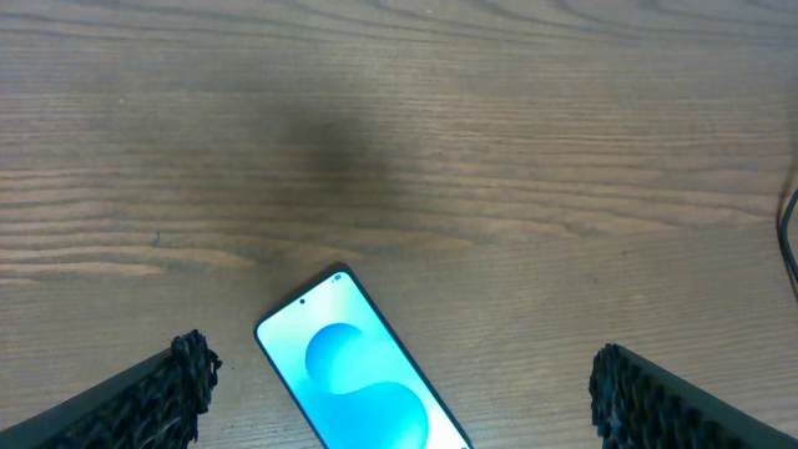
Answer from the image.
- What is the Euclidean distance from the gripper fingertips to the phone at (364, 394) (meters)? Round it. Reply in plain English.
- Right now, the phone at (364, 394) is 0.18m from the gripper tips.
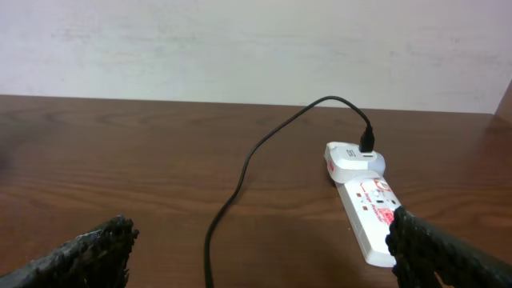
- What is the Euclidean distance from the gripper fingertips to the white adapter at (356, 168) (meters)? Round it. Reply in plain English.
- Right now, the white adapter at (356, 168) is 0.27m from the gripper tips.
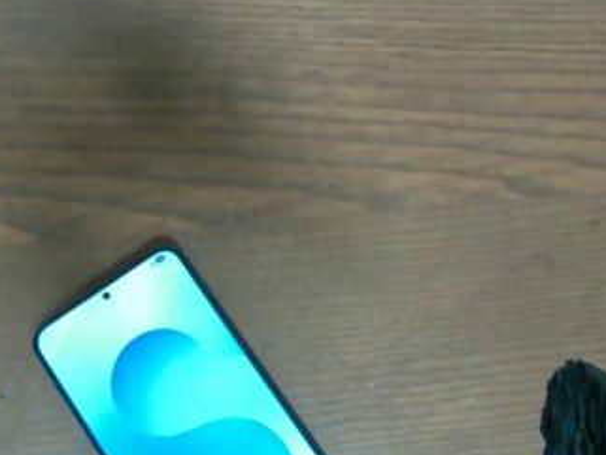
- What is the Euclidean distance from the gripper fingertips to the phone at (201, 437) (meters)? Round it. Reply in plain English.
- Right now, the phone at (201, 437) is 0.18m from the gripper tips.
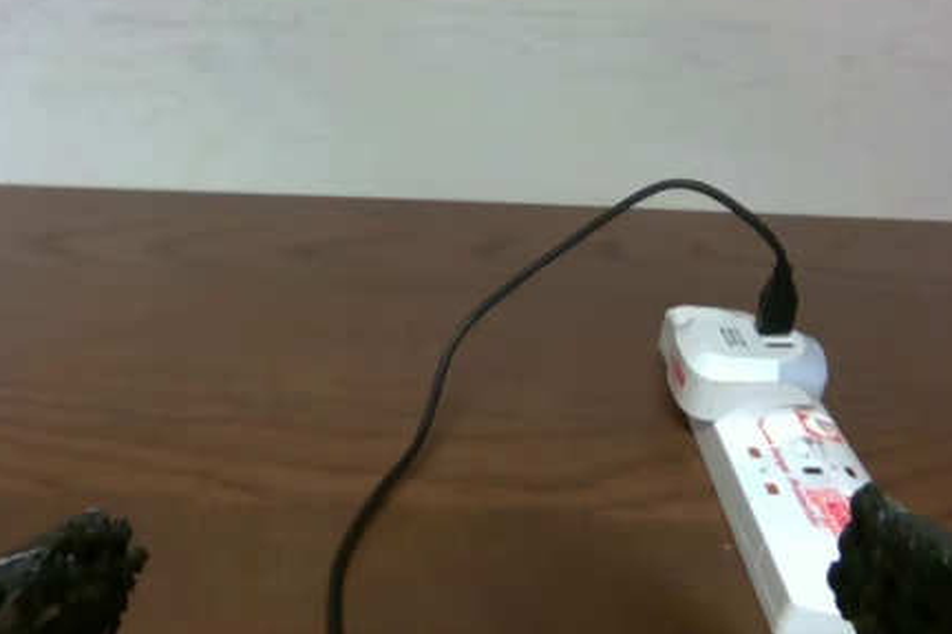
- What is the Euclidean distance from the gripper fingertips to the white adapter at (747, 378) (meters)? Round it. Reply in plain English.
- Right now, the white adapter at (747, 378) is 0.27m from the gripper tips.
